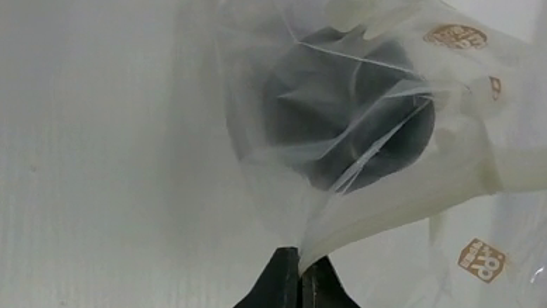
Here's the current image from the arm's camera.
Along the gripper's pointing direction, how far is the fingertip plane from the fake food located at column 338, row 114?
Options: 4 cm | 9 cm

9 cm

am I lined up on the fake food located at column 338, row 114 to within 5 cm
Options: No | Yes

Yes

